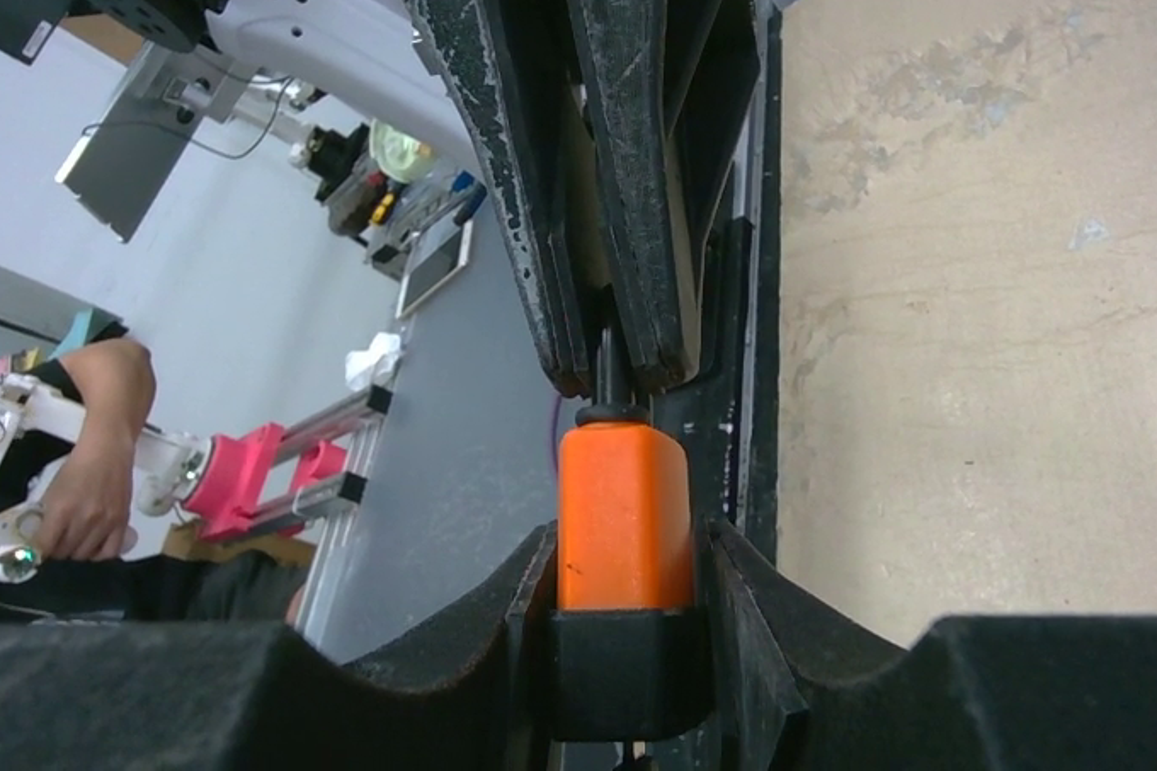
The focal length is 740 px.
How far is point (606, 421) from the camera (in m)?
0.114
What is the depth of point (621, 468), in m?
0.108
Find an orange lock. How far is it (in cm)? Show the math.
Pixel: (623, 463)
Opposite edges: (626, 422), (626, 608)
Size in the image = 608 − 422 = 186 px
Physical size ≈ 2.7 cm
Distance = focal length × physical size / size in the image = 740 × 2.7 / 186 = 10.7 cm
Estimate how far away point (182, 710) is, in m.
0.034
